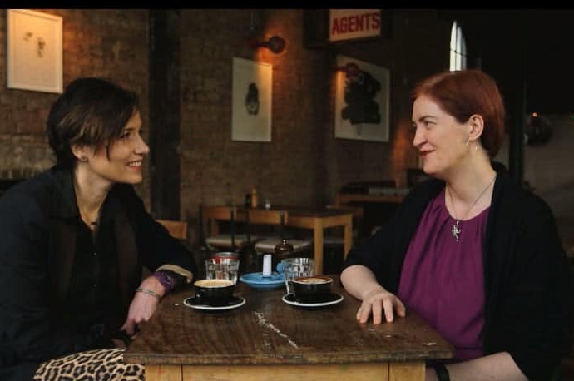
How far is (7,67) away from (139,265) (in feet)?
10.1

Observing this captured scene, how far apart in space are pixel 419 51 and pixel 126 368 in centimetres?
1021

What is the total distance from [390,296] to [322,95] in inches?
266

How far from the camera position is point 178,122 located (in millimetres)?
5769

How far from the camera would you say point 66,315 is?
177cm

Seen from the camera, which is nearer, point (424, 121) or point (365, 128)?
point (424, 121)

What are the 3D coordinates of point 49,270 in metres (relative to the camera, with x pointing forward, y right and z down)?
(1.70, -0.72, 0.24)

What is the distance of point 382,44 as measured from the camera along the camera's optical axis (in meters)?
9.40

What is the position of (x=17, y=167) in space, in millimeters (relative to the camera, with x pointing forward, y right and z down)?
(4402, -2124, -181)

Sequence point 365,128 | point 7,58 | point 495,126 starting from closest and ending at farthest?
point 495,126
point 7,58
point 365,128

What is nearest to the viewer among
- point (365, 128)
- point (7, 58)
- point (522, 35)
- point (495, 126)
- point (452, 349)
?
point (452, 349)

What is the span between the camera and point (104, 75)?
5129 mm

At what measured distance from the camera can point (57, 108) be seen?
1772mm

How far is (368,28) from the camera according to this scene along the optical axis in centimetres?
619

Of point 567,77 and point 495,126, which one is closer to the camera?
point 495,126

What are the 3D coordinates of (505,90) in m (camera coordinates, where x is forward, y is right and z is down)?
(5.73, 2.22, -1.02)

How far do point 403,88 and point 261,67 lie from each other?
4.04 meters

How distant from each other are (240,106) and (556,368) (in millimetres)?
5313

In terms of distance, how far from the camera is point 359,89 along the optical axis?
28.4 ft

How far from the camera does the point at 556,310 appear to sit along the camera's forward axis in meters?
1.40

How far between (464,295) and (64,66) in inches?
165

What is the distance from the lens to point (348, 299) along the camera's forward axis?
1.66 meters
